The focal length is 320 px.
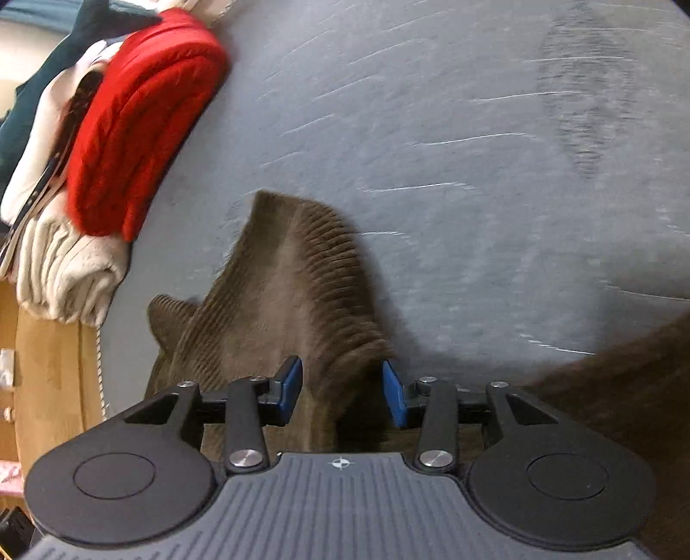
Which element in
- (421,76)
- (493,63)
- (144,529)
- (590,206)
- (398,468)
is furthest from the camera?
(421,76)

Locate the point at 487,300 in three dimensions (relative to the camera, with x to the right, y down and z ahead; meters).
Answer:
(0.082, 0.004, 0.163)

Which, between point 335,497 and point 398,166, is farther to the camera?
point 398,166

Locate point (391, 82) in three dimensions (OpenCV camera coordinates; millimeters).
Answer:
(45, -175, 225)

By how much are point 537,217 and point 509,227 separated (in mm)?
17

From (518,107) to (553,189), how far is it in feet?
0.201

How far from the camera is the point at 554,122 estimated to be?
0.140 meters

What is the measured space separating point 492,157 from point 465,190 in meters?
0.028

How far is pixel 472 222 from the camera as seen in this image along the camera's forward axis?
17.5cm

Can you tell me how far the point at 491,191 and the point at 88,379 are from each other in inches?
54.30

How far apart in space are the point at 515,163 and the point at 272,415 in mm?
182

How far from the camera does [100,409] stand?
3.080 ft

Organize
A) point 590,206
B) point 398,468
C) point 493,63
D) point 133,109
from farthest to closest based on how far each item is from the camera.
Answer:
point 133,109, point 493,63, point 590,206, point 398,468

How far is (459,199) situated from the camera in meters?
0.181

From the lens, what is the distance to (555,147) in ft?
0.463

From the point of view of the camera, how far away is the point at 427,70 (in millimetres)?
203

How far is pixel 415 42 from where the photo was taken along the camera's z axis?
213 mm

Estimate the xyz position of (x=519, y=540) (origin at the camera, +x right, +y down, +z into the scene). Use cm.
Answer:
(2.9, 3.9, 3.4)

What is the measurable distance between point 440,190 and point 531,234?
0.064 metres

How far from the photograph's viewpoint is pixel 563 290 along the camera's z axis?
0.135 m

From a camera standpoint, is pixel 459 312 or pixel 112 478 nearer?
pixel 112 478

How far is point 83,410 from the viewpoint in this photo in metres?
0.885

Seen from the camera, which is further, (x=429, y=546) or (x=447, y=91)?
(x=447, y=91)
